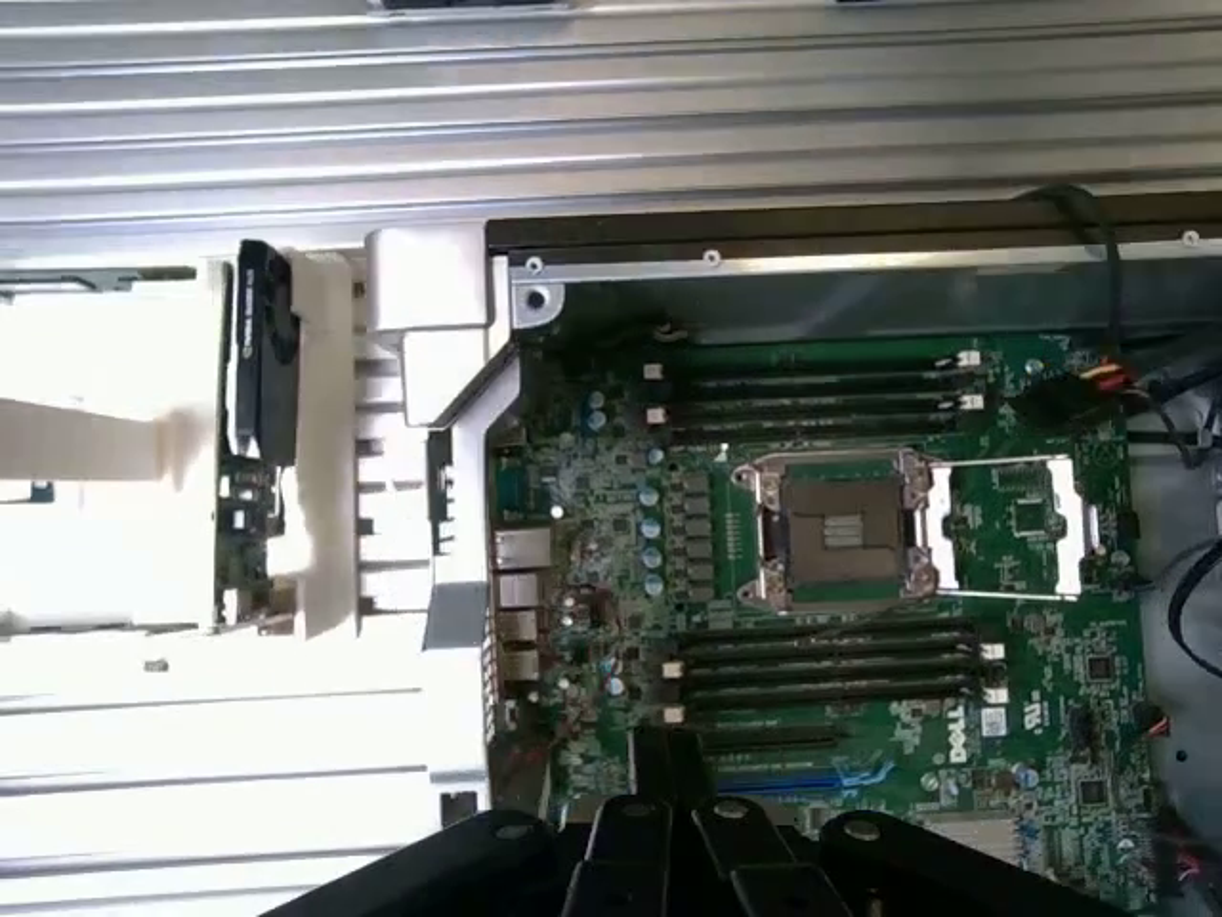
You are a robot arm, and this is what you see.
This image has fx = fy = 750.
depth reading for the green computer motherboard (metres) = 0.359
